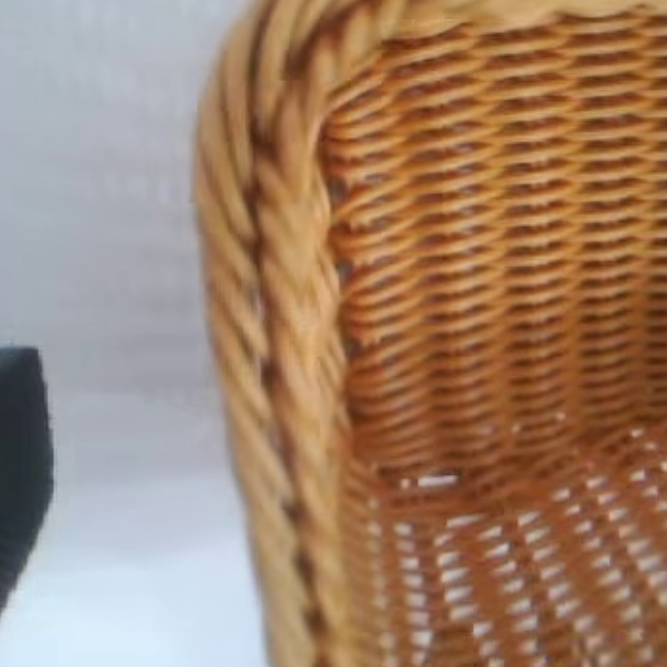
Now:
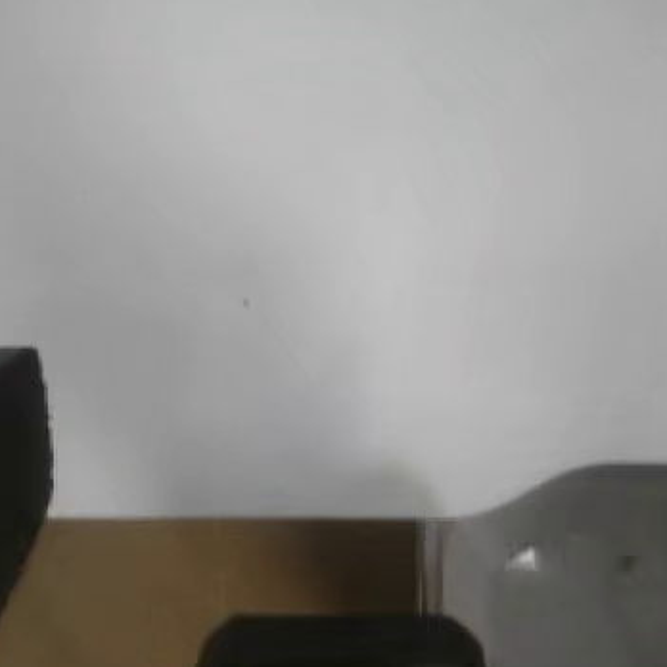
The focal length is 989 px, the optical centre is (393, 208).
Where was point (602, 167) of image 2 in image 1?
out of view
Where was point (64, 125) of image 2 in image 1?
out of view
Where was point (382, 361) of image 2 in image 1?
out of view
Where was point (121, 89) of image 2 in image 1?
out of view
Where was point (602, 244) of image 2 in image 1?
out of view
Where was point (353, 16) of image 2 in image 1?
out of view
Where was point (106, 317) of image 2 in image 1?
out of view
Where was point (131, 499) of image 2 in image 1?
out of view
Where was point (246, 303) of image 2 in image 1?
out of view
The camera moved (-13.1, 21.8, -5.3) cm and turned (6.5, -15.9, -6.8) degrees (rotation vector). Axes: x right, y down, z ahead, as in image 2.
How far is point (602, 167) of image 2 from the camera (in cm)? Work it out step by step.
Match in image 1: out of view, so can't triangulate
Depth ≈ 31.9 cm
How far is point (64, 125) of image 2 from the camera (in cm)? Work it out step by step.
Match in image 1: out of view, so can't triangulate
Depth ≈ 31.2 cm
